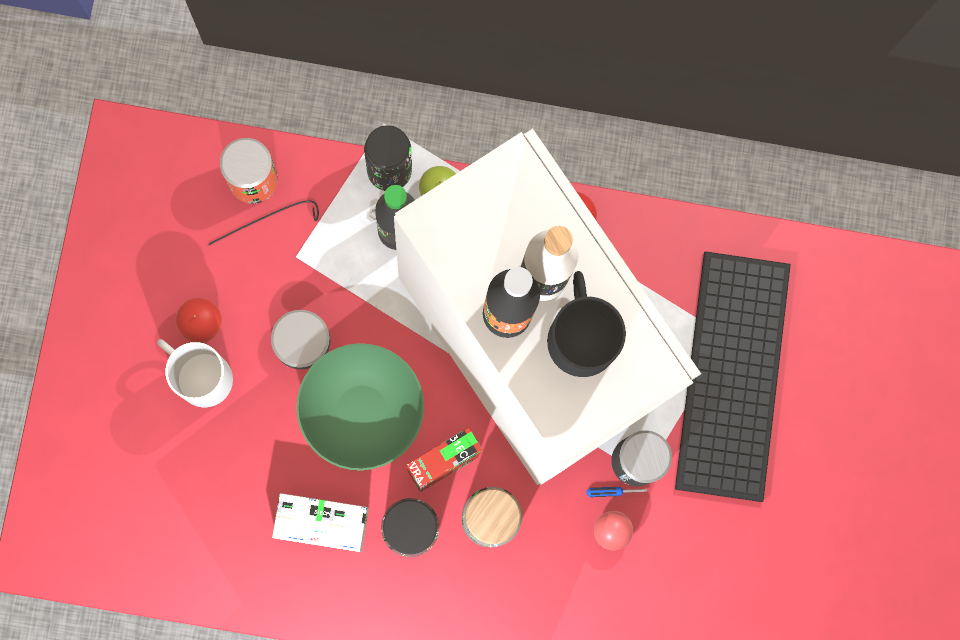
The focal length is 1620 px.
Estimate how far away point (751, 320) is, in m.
2.408
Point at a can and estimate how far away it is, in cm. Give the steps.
Position in the image: (641, 458)
Edge pixels: (614, 472), (668, 445)
Size in pixels = sqrt((668 - 614)^2 + (472 - 445)^2) = 60 px
Real size ≈ 8.9 cm
Depth = focal length * real size / size in pixels = 1620 * 8.9 / 60 = 240.3 cm
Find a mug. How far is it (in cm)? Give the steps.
Position in the image: (585, 333)
Edge pixels: (570, 374), (603, 300)
Size in pixels = sqrt((603 - 570)^2 + (374 - 300)^2) = 81 px
Real size ≈ 9.7 cm
Depth = focal length * real size / size in pixels = 1620 * 9.7 / 81 = 194.0 cm
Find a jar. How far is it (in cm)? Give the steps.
Position in the image: (491, 517)
Edge pixels: (462, 517), (521, 517)
Size in pixels = 521 - 462 = 59 px
Real size ≈ 8.2 cm
Depth = focal length * real size / size in pixels = 1620 * 8.2 / 59 = 225.2 cm
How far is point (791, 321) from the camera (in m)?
2.427
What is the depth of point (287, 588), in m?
2.343
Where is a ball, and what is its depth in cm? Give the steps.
Position in the image: (613, 530)
Edge pixels: (594, 530), (632, 530)
Size in pixels = 632 - 594 = 38 px
Real size ≈ 5.4 cm
Depth = focal length * real size / size in pixels = 1620 * 5.4 / 38 = 230.2 cm
